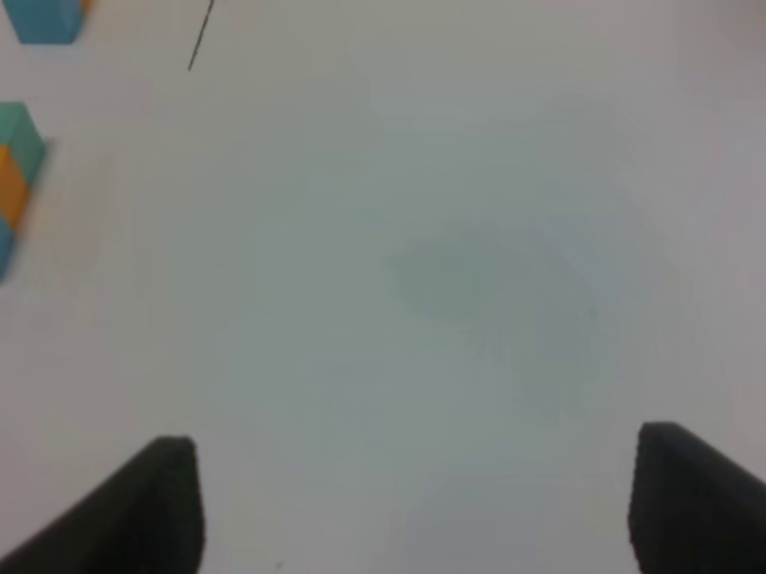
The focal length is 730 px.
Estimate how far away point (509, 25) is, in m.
0.63
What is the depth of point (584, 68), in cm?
59.4
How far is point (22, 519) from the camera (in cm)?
35.8
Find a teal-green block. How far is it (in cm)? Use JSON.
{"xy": [19, 134], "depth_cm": 47.1}
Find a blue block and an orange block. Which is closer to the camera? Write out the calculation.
Blue block: at (41, 20), depth ≈ 56.2 cm
Orange block: at (14, 190), depth ≈ 46.8 cm
Depths: 46.8 < 56.2
Closer to the camera: orange block
